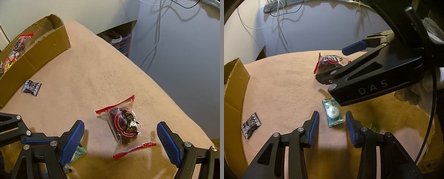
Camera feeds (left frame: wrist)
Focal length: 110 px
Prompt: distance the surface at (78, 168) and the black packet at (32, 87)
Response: 17.3 centimeters

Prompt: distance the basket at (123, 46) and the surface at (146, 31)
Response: 20.7 centimeters

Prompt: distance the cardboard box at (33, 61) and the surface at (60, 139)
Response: 18.6 centimeters

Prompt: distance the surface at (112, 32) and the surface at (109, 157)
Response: 68.7 centimeters

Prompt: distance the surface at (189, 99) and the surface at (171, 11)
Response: 51.6 centimeters

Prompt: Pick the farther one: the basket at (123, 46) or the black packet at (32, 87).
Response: the basket

